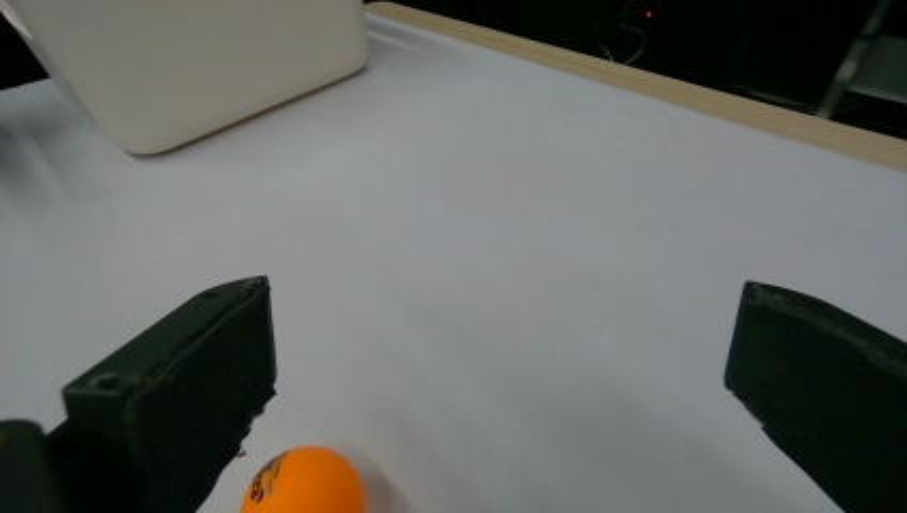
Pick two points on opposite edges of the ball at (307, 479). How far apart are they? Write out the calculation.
Actual size ~ 3.5 cm
Opposite edges: (253, 479), (362, 479)
Apparent size = 362 - 253 = 109 px
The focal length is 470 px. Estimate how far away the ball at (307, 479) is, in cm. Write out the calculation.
Distance from the camera = focal length * actual size / apparent size = 470 * 3.5 / 109 = 15.1 cm
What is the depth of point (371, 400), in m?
0.206
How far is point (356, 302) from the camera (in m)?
0.248
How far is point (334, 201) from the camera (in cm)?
31.3
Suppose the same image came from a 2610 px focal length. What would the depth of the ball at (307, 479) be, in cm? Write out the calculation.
Distance from the camera = focal length * actual size / apparent size = 2610 * 3.5 / 109 = 83.8 cm
